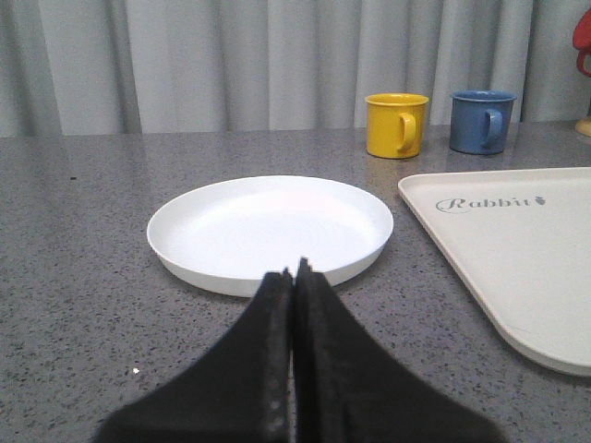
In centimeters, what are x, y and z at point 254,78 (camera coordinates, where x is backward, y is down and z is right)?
(-70.8, -19.1, -6.5)

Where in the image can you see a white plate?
(270,231)

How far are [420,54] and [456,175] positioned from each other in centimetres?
31.8

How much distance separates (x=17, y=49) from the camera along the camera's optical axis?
67.7 centimetres

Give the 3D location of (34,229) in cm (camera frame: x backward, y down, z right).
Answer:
(-39.2, 2.4, -22.5)

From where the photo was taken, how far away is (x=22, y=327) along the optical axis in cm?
26.3

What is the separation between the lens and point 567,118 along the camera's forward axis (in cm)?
75.4

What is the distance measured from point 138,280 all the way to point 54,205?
0.191 meters

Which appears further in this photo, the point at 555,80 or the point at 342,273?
the point at 555,80

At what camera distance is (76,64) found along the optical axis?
67.1cm

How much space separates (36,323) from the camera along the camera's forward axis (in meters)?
0.266

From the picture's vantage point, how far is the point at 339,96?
72.8cm

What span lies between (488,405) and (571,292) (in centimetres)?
11.7

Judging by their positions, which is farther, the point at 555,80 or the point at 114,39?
the point at 555,80

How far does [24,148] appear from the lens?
667mm

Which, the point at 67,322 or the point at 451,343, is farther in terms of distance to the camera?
the point at 67,322

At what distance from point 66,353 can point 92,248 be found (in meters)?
0.127

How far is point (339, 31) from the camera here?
0.690m
